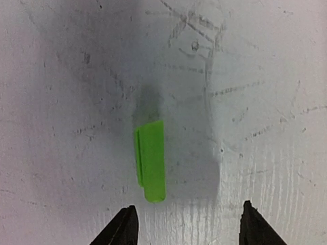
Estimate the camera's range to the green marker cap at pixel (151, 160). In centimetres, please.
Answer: 11.1 cm
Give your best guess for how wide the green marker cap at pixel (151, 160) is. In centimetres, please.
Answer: 1.5 cm
